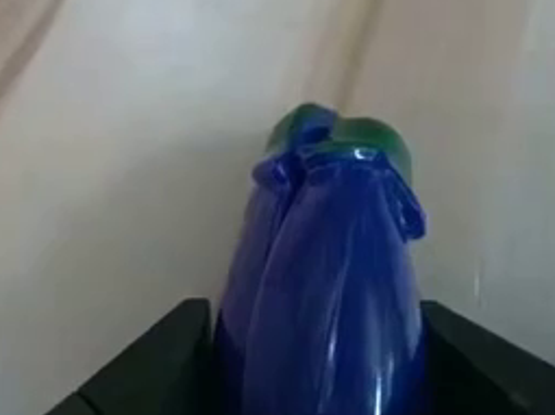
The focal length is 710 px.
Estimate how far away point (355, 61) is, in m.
0.136
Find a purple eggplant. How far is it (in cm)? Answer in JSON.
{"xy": [316, 344], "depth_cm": 8.5}
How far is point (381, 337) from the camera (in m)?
0.086
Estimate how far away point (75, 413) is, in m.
0.070
